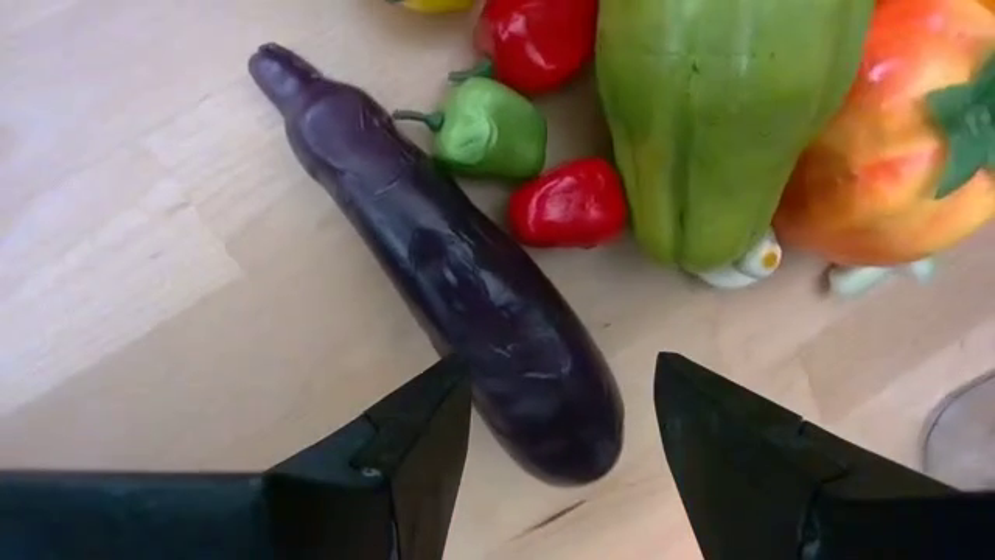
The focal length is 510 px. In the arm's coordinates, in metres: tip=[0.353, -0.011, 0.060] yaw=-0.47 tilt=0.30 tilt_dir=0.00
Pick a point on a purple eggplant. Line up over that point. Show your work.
Purple eggplant: at (451, 266)
Going straight down, the gripper lands at: (524, 347)
Error right in the picture ≈ -0.016 m
Error up in the picture ≈ 0.021 m
Picture right, in the arm's axes = (cos(yaw), sin(yaw)) = (cos(-0.47), sin(-0.47)) = (0.892, -0.453)
Picture up, in the arm's axes = (-sin(yaw), cos(yaw)) = (0.453, 0.892)
Move = error right × picture right + error up × picture up = -0.016 × (0.892, -0.453) + 0.021 × (0.453, 0.892) = (-0.005, 0.026) m
New position = tip + move = (0.353, -0.011) + (-0.005, 0.026) = (0.348, 0.015) m
Distance to move = √((-0.005)² + 0.026²) = 0.026 m
Lined up before the move (within 0.02 m)? 0.026 ≥ 0.02, so no
